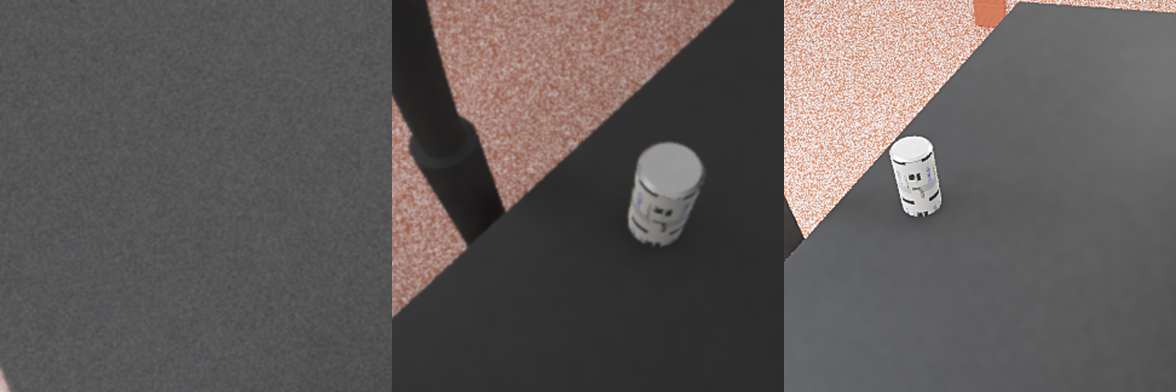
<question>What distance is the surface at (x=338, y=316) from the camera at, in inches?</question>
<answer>about 20.1 in</answer>
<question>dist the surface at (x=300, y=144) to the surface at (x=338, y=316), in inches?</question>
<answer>about 4.7 in</answer>
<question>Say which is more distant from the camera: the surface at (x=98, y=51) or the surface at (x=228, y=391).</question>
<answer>the surface at (x=98, y=51)</answer>
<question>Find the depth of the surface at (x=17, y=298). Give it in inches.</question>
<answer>about 22.5 in</answer>
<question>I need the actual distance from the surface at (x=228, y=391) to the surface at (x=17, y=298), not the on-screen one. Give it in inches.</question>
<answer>about 6.3 in</answer>
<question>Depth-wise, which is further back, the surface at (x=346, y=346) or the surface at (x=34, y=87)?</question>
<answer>the surface at (x=34, y=87)</answer>
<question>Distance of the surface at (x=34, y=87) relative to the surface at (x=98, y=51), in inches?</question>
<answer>about 2.0 in</answer>
